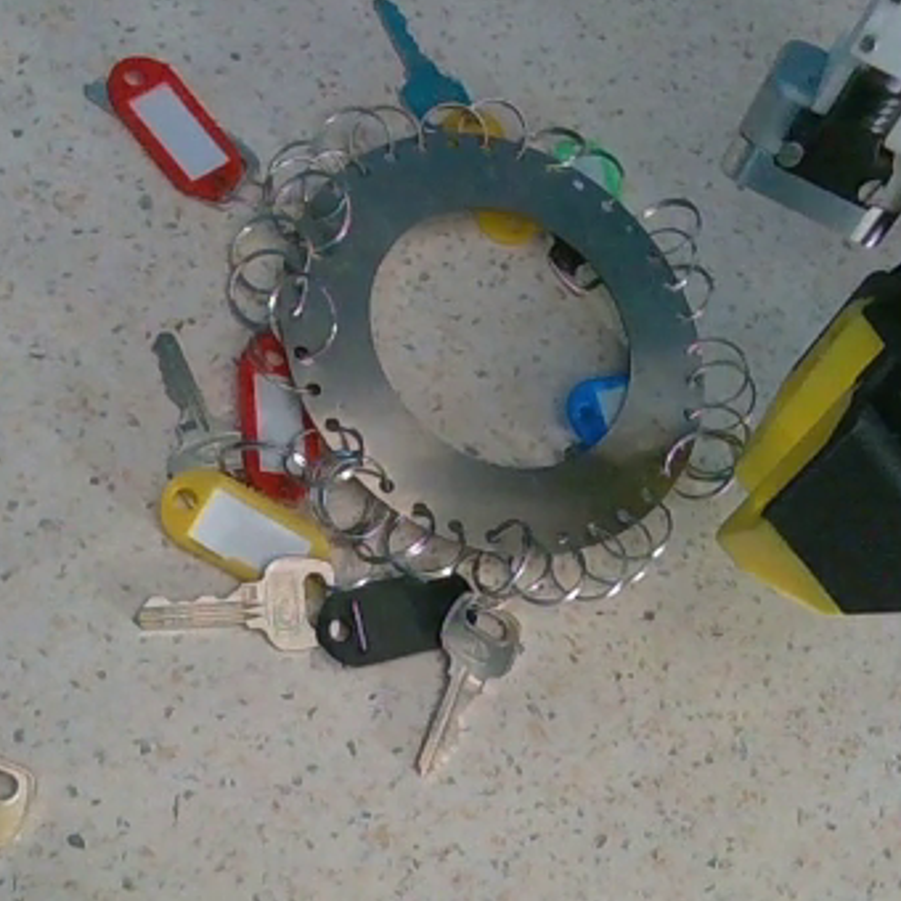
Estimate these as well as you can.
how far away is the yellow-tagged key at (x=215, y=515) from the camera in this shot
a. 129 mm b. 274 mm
b. 274 mm
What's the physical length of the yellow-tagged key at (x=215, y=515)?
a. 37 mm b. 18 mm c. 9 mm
a. 37 mm
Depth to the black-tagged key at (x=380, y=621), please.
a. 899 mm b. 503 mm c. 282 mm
c. 282 mm
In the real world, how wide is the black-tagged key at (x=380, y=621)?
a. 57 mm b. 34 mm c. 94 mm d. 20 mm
d. 20 mm
